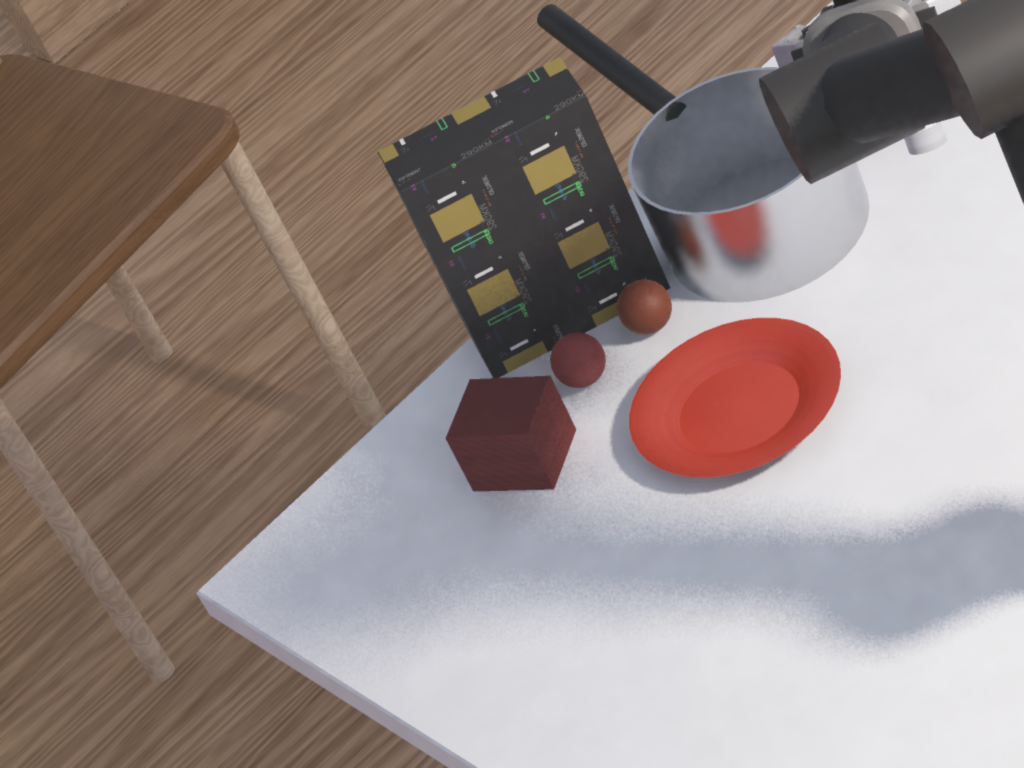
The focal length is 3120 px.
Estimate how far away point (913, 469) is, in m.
2.216
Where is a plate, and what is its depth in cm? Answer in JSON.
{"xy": [735, 397], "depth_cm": 233.0}
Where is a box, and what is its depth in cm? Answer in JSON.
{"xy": [524, 215], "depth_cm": 237.0}
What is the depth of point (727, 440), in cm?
230.0
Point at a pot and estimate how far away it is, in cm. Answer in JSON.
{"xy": [721, 170], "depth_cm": 251.6}
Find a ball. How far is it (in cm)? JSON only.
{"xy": [644, 307], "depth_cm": 239.3}
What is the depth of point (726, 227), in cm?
235.4
